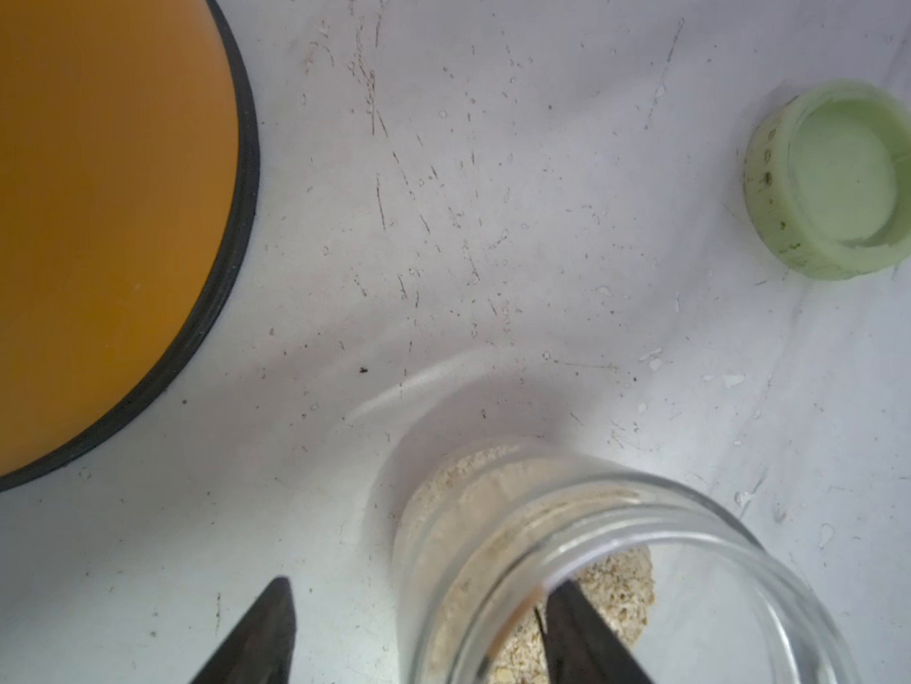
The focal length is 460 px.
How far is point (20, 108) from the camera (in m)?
0.076
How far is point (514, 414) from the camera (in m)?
0.183
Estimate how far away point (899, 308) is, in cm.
20.8
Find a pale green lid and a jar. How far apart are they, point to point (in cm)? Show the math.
Pale green lid: pixel (841, 171), depth: about 20.1 cm
Jar: pixel (746, 666), depth: about 18.6 cm
Offset in the image plane: about 20.2 cm
Depth offset = 20.1 - 18.6 = 1.5 cm
Straight-line distance = sqrt(offset in the image plane^2 + depth offset^2) = sqrt(20.2^2 + 1.5^2) = 20.3 cm
